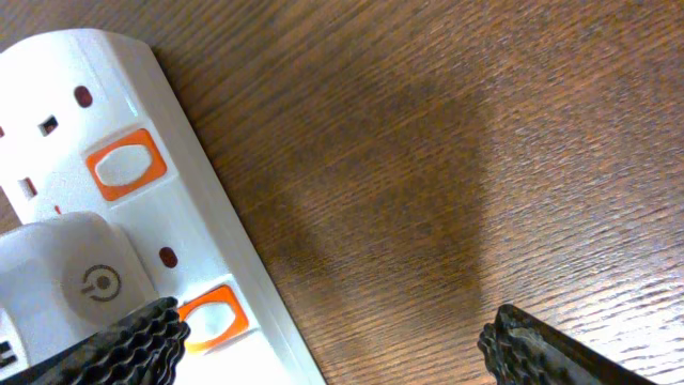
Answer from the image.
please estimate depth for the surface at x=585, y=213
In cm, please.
The depth is 9.5cm.
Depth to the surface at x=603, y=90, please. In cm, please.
It's about 8.9cm away.
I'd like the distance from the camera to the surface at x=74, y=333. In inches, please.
Looks like 3.0in.
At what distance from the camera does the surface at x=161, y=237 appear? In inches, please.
It's 4.1in away.
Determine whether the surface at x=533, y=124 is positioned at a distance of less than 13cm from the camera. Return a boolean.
True
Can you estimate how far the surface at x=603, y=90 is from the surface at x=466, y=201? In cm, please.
About 4.5cm.
